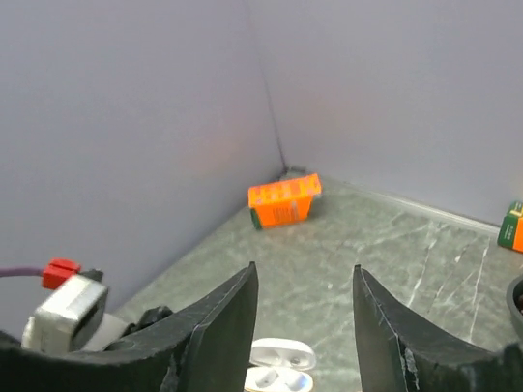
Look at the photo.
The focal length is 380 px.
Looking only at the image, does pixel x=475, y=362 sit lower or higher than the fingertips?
lower

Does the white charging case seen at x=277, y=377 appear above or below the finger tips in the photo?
below

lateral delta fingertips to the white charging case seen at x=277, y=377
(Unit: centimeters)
left 2.3

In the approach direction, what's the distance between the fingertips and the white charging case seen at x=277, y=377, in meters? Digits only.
0.012

